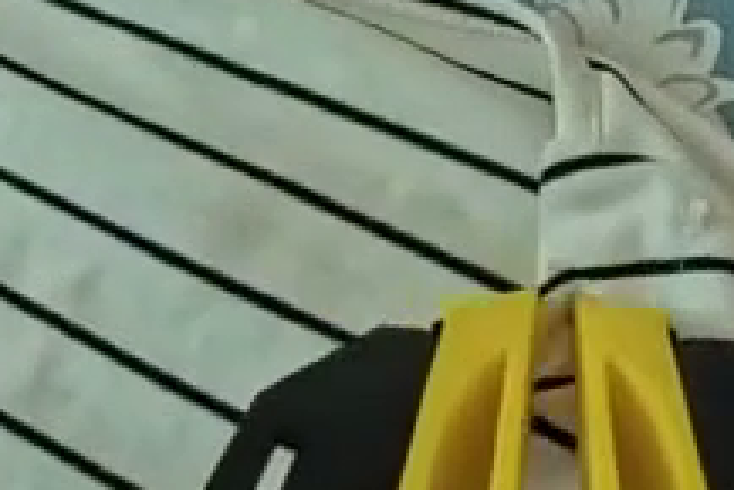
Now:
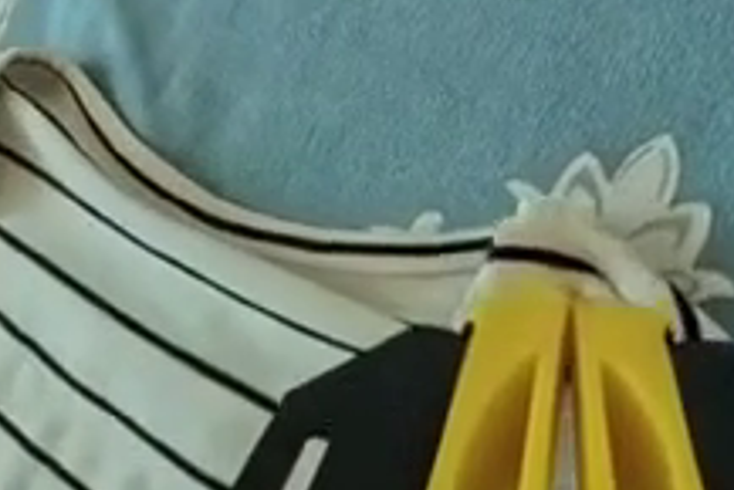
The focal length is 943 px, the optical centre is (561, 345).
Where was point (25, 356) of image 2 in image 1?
out of view
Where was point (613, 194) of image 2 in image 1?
[629, 5]
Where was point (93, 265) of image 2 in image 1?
[14, 33]
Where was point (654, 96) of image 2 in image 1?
out of view
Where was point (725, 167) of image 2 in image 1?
out of view
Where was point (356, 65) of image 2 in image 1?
out of view
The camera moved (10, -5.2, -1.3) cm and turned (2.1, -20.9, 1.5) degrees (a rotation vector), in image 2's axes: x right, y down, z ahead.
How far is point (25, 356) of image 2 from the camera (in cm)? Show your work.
In image 1: out of view, so can't triangulate
Depth by eye ~ 31.6 cm
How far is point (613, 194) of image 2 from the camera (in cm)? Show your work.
In image 1: (629, 5)
Lens distortion: too large to triangulate
Depth by eye ~ 26.6 cm
